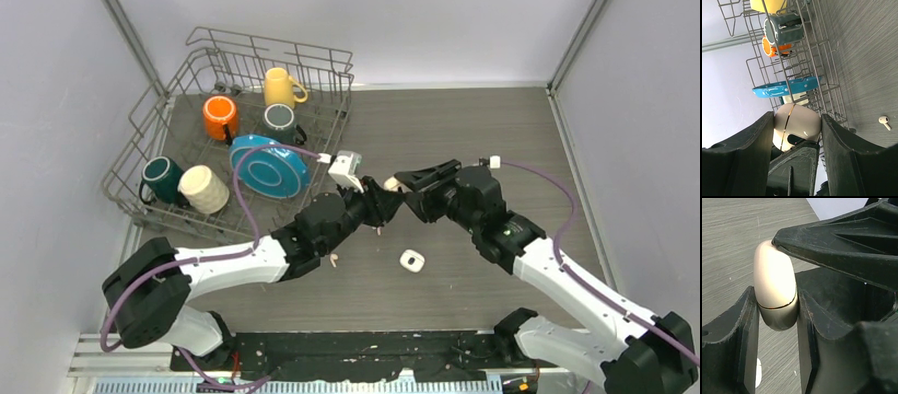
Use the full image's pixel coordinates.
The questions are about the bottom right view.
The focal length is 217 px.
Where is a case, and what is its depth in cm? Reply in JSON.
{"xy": [776, 281], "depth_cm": 11.2}
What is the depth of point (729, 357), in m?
0.047
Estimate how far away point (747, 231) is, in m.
0.443
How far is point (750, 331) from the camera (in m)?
0.077
